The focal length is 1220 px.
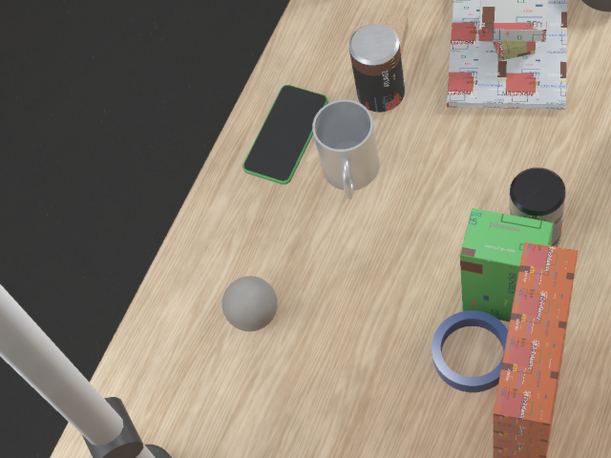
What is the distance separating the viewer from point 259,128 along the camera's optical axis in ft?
5.556

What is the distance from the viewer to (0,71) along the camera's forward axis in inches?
106.46

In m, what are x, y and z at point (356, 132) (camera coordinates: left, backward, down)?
(-0.068, -1.635, -0.130)

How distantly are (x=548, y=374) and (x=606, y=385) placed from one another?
30.4 cm

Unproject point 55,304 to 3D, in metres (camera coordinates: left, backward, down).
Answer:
(0.495, -2.420, 0.150)

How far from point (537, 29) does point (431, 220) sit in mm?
296

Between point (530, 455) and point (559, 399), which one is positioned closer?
point (530, 455)

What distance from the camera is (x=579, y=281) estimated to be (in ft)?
5.009

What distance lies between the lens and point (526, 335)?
1209 mm

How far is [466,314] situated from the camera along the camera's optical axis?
4.924 ft

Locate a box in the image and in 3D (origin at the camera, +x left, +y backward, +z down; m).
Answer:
(495, 259), at (-0.214, -1.373, 0.034)

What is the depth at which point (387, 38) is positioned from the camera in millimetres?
1584

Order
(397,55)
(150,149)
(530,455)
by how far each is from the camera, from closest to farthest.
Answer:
(530,455) → (397,55) → (150,149)

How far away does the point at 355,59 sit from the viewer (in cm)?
158.2

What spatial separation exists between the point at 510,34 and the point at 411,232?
0.304 m

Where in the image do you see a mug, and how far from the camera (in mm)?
[343,134], 1641 mm

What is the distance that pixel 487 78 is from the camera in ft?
5.467

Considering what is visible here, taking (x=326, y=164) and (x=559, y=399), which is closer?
(x=559, y=399)

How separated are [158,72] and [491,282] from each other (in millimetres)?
1390
